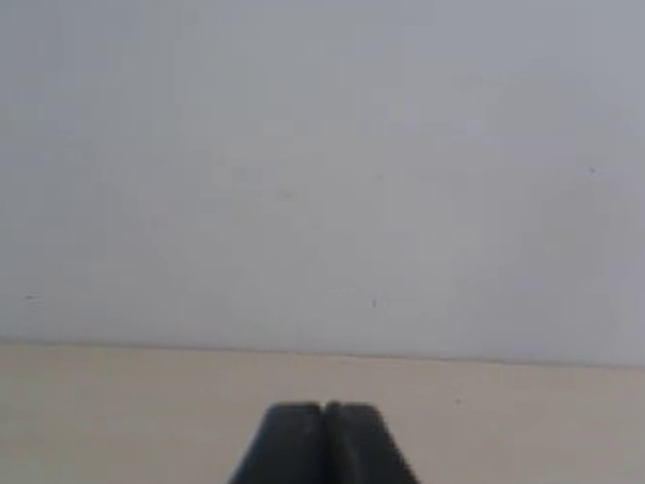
Q1. Depth estimate for the point at (618,2), please. Round it.
A1. 67 cm

Q2. How far apart are the point at (424,418) and the point at (189,379) in real space, point to point? Round it.
A2. 17 cm

Q3. I want to know how far the point at (220,79) is from the camera. Round it.
A3. 64 cm

